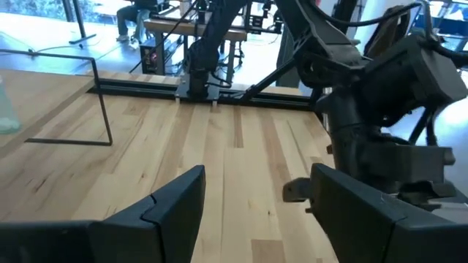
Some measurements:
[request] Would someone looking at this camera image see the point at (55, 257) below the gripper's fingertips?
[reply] Yes
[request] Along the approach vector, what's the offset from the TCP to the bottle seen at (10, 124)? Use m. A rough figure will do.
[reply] Approx. 0.15 metres
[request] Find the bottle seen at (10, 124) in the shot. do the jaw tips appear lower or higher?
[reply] Lower
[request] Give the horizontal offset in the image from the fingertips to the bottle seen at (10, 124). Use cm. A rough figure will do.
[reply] Left: 26 centimetres
